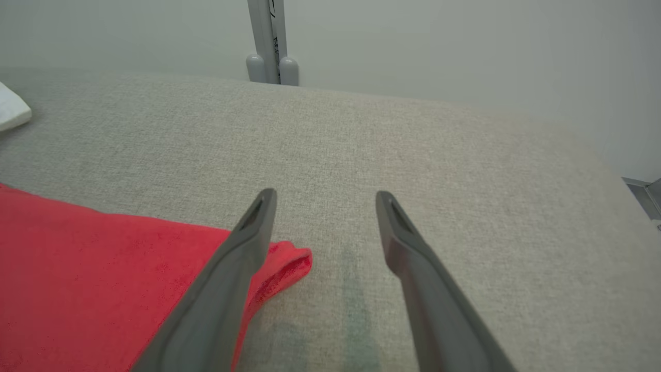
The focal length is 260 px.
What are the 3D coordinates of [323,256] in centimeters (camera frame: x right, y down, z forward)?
(-0.4, 4.4, 15.3)

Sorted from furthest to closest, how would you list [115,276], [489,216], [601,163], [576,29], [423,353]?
[576,29]
[601,163]
[489,216]
[115,276]
[423,353]

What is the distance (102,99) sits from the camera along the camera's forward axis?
0.238 metres

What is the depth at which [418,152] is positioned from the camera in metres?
0.214

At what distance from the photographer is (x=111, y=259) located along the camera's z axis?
0.136 m

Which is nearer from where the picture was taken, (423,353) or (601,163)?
(423,353)

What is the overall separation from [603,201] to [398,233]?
237 mm

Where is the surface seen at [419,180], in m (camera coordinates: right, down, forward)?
(0.069, -0.002, 0.195)

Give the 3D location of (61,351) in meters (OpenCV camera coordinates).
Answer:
(-0.127, 0.080, 0.110)

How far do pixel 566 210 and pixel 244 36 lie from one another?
54.9 centimetres

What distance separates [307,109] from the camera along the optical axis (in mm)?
244

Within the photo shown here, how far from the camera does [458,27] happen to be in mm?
423

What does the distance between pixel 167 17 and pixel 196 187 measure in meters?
0.484

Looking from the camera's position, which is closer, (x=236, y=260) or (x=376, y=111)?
(x=236, y=260)

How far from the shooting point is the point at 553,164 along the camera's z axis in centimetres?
21.9

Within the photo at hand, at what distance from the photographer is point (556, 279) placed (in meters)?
0.156

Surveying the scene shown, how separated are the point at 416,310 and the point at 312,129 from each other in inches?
7.11

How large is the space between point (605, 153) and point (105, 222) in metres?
0.891

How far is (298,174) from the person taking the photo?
0.620ft

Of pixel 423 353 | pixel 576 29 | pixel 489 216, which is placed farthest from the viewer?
pixel 576 29

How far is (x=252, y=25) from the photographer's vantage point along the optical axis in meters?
0.467

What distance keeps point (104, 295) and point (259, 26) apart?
0.493m

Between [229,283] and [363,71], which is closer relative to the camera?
[229,283]
